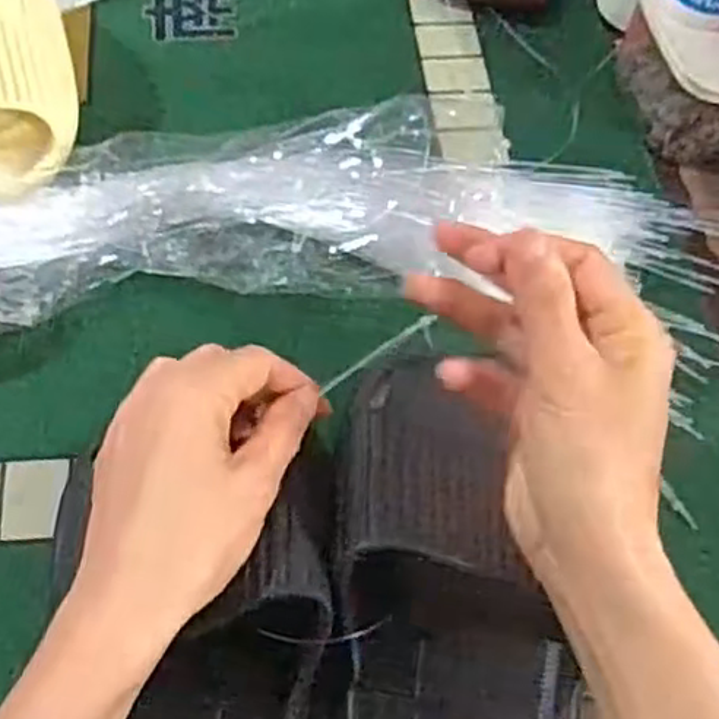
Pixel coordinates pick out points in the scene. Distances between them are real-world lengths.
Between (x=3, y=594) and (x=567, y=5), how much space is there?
1.629ft

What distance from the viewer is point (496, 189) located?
508mm

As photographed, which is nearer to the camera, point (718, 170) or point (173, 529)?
point (173, 529)

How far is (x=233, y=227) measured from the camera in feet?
1.59

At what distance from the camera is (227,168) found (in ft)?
1.61

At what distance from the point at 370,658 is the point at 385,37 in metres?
0.41

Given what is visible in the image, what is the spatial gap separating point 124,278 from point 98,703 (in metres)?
0.24

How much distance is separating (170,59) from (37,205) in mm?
172

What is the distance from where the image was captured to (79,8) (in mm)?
595

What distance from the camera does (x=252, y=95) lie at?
583mm

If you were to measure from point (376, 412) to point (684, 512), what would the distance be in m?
0.15

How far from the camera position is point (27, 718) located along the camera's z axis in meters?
0.28

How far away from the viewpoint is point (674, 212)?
52.8cm

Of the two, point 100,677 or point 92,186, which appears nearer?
point 100,677

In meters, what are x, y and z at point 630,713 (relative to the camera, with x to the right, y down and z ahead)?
(0.089, 0.118, 0.309)

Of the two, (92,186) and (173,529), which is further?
(92,186)

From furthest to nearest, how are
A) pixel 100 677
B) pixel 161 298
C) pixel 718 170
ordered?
1. pixel 718 170
2. pixel 161 298
3. pixel 100 677

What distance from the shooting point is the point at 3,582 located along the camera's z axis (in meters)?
0.40

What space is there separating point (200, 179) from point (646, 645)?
1.036 ft

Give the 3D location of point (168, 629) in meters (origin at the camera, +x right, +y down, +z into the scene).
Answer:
(-0.065, 0.092, 0.310)

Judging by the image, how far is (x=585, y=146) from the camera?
55.6 cm

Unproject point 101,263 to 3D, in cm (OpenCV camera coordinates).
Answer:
(-13.2, -4.8, 47.5)

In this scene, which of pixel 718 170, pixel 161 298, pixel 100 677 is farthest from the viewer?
pixel 718 170
